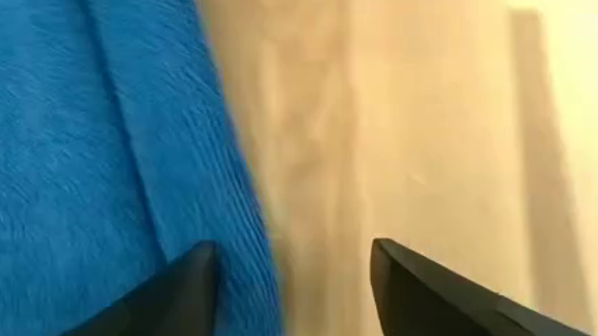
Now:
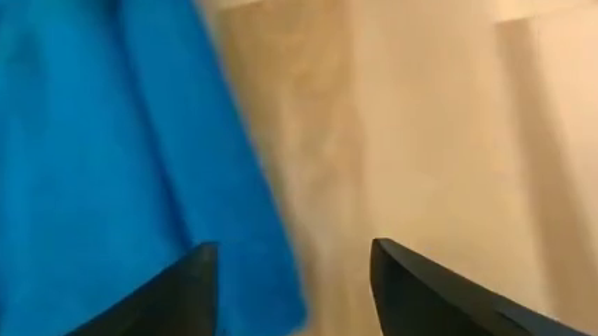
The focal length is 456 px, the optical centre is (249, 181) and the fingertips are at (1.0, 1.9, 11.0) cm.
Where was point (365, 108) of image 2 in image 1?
[360, 86]
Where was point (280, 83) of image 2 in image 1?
[264, 43]
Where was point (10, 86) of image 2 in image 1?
out of view
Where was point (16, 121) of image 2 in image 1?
out of view
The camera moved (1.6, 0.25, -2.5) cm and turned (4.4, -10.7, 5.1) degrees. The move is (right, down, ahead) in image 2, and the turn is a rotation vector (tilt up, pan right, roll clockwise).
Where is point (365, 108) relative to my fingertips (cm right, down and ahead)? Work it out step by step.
In image 1: (360, 86)
Lens distortion: small
Without the rotation = (360, 86) rotated by (-4.4, 10.7, -5.1) degrees = (445, 103)
Disparity in x = 445 - 365 = 80 px
Pixels from centre = 445 - 249 = 196 px
Depth = (focal length · move right - pixels from centre · move ahead) / disparity = (456 · 1.6 - 196 · (-2.5)) / 80 = (729.6 - (-490)) / 80 = 1219.6 / 80 = 15.2 cm
Right of the camera = (x - centre x) · depth / focal length = (365 - 249) · 15.2 / 456 = 3.9 cm
Down from the camera = (y - centre y) · depth / focal length = (108 - 181) · 15.2 / 456 = -2.4 cm
From the fingertips = (right, down, depth) - fingertips = (3.9, -2.4, 15.2) - (1.0, 1.9, 11.0) = (2.9, -4.3, 4.2) cm
If I closed now, would that point be between the fingertips? no
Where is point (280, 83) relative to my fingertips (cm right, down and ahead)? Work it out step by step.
In image 1: (264, 43)
Lens distortion: small
Without the rotation = (264, 43) rotated by (-4.4, 10.7, -5.1) degrees = (339, 73)
Disparity in x = 339 - 280 = 59 px
Pixels from centre = 339 - 249 = 90 px
Depth = (focal length · move right - pixels from centre · move ahead) / disparity = (456 · 1.6 - 90 · (-2.5)) / 59 = (729.6 - (-225)) / 59 = 954.6 / 59 = 16.2 cm
Right of the camera = (x - centre x) · depth / focal length = (280 - 249) · 16.2 / 456 = 1.1 cm
Down from the camera = (y - centre y) · depth / focal length = (83 - 181) · 16.2 / 456 = -3.5 cm
From the fingertips = (right, down, depth) - fingertips = (1.1, -3.5, 16.2) - (1.0, 1.9, 11.0) = (0.1, -5.4, 5.2) cm
If I closed now, would that point be between the fingertips? no
